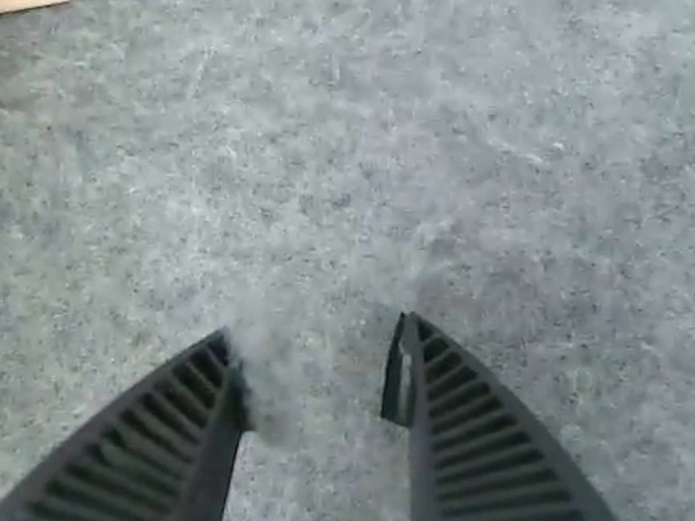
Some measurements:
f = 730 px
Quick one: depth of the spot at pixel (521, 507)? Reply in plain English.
About 92 mm from the camera.

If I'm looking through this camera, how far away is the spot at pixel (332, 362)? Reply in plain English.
It's roughly 192 mm from the lens.

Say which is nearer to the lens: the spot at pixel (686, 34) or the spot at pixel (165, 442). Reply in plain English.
Pretty sure it's the spot at pixel (165, 442).

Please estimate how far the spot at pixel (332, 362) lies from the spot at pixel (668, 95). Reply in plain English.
roughly 126 mm

